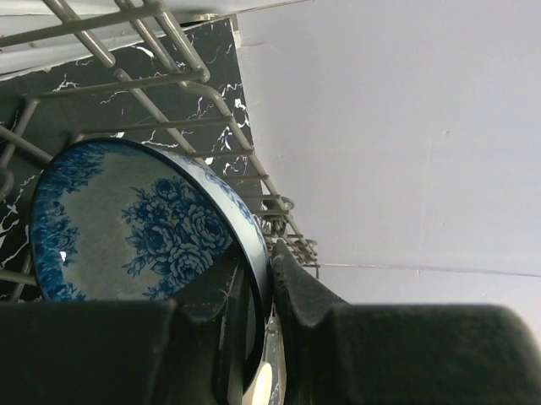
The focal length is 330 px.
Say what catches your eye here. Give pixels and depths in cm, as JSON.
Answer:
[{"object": "blue-flowered bowl", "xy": [144, 224], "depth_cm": 15.4}]

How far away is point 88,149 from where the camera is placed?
0.439 ft

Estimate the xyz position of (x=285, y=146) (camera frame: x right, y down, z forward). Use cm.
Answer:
(3.0, -8.4, 47.5)

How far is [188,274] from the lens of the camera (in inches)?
6.06

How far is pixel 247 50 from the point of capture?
421 millimetres

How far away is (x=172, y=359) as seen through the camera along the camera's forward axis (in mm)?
42

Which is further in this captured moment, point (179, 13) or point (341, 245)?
point (341, 245)

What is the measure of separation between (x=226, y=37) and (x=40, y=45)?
251 mm

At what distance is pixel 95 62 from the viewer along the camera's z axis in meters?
0.196

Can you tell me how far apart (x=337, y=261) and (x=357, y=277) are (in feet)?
0.159

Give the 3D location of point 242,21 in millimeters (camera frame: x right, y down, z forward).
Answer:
(-27, -227, 406)

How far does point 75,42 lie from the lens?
18.4 centimetres

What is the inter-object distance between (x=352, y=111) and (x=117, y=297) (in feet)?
1.212

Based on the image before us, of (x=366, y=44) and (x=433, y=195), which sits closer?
(x=366, y=44)

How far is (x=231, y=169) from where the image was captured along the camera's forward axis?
389 mm

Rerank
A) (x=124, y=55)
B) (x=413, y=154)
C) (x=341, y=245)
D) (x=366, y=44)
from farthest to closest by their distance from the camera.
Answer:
(x=341, y=245) > (x=413, y=154) > (x=366, y=44) > (x=124, y=55)

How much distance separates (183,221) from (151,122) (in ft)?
0.434

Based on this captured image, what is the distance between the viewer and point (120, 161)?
137mm
